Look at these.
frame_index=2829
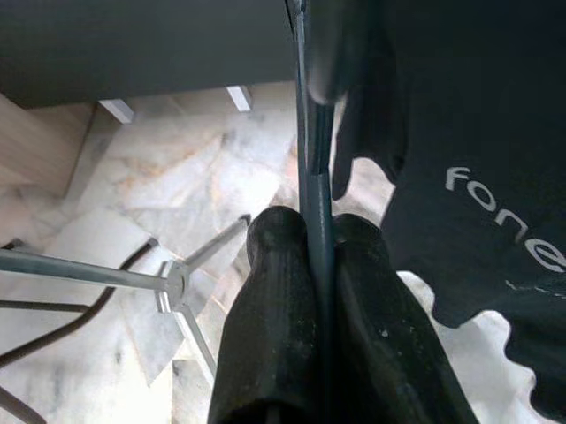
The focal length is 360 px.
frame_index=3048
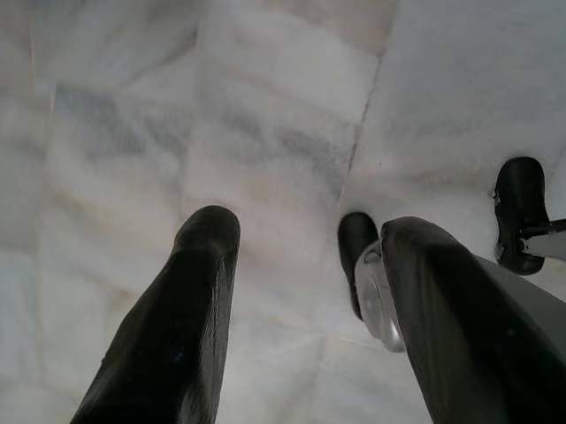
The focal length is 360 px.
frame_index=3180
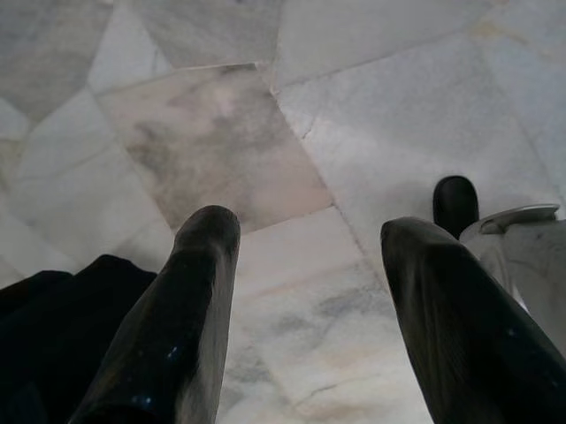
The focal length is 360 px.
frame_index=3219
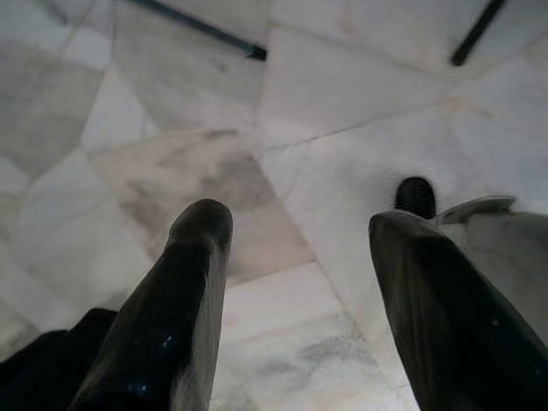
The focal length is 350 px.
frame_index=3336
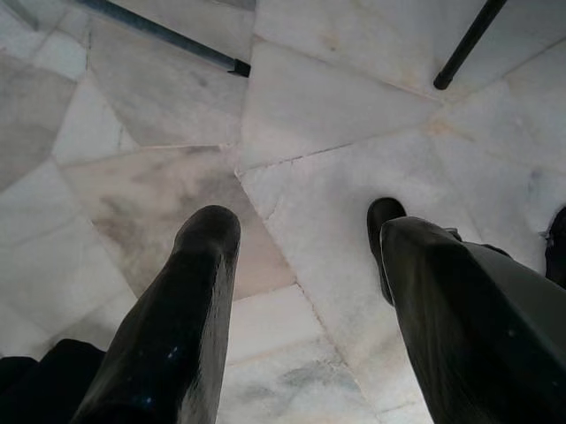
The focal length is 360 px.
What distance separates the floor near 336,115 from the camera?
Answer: Approximately 62.9 cm
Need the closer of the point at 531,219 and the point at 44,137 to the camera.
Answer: The point at 531,219
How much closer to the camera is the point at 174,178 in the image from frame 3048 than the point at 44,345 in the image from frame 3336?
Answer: 16.5 cm
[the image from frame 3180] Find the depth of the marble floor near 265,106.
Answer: Approximately 65.6 cm
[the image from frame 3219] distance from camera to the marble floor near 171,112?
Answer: Approximately 69.5 cm
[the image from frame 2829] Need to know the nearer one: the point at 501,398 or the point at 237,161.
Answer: The point at 501,398
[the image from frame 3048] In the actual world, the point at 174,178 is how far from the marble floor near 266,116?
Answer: Approximately 20.1 cm
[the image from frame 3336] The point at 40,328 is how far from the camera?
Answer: Approximately 81.0 cm
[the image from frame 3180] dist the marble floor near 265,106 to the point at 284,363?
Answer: Approximately 50.0 cm
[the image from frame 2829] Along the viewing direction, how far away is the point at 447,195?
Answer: Approximately 29.9 cm
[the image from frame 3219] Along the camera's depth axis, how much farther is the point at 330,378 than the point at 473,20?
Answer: Approximately 13.2 cm
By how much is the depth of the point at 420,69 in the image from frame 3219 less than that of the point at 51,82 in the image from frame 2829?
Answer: 28.3 cm
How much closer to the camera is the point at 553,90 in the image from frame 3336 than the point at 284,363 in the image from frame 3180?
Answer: 13.5 cm
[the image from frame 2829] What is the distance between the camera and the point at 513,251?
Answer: Approximately 28.4 cm
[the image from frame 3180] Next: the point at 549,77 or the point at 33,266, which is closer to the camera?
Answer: The point at 549,77
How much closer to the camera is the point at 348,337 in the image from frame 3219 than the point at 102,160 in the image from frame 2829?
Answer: 47.9 cm
